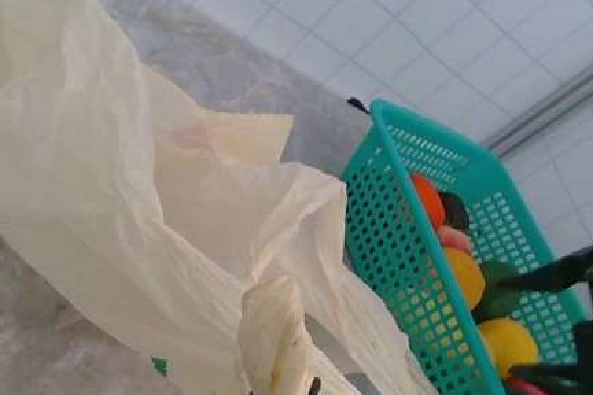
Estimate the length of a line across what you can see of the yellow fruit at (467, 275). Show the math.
Actual size ≈ 5.4 cm
Endpoints: (456, 249), (479, 300)
Size in pixels = √((479 − 456)² + (300 − 249)²) = 56 px
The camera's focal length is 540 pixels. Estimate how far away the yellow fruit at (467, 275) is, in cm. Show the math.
Distance from the camera = focal length × actual size ÷ size in pixels = 540 × 5.4 ÷ 56 = 52.1 cm
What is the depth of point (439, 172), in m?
0.638
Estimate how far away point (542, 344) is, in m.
0.569
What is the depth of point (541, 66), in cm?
75.9
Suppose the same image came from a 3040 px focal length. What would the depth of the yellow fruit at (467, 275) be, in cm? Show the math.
Distance from the camera = focal length × actual size ÷ size in pixels = 3040 × 5.4 ÷ 56 = 293.1 cm
